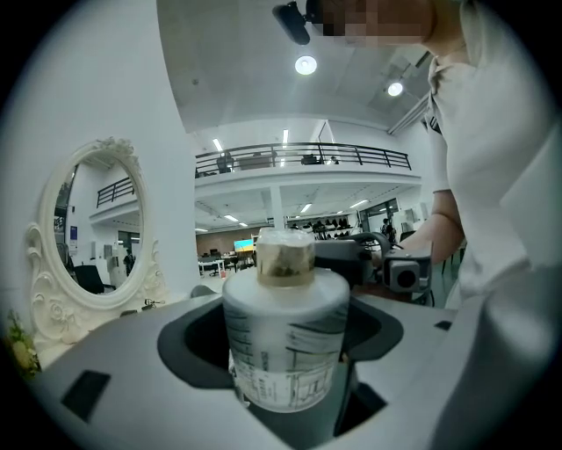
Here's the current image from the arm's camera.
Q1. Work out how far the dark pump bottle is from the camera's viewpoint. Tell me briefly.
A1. The camera can't see the dark pump bottle from here.

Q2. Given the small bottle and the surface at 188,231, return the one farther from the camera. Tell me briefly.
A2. The more distant is the surface at 188,231.

